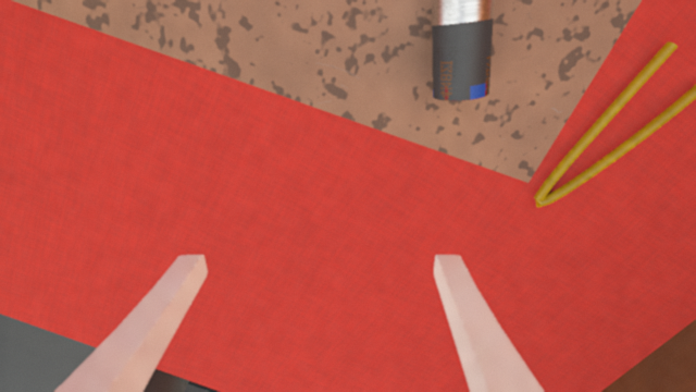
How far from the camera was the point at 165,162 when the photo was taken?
10.26 inches

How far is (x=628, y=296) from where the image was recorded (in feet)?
1.029

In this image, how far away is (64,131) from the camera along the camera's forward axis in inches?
9.87

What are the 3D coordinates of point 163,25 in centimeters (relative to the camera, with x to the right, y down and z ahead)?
(-11.2, -10.3, 22.1)

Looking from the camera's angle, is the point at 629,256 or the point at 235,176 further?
the point at 629,256

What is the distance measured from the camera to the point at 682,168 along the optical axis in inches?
10.33

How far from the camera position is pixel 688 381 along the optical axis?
35.8 centimetres

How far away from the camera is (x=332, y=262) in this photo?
29.8cm

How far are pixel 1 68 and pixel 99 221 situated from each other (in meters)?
0.116

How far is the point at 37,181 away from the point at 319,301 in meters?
0.232

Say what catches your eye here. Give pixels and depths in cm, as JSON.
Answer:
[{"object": "battery", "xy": [461, 48], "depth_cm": 19.7}]

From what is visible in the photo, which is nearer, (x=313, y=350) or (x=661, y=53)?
(x=661, y=53)

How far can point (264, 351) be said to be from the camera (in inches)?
13.46

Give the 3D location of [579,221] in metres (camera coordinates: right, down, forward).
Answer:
(0.179, 0.020, 0.281)

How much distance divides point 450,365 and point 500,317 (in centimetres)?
7.1

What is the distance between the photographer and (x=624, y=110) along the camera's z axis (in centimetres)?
24.4

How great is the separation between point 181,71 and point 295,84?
73 mm
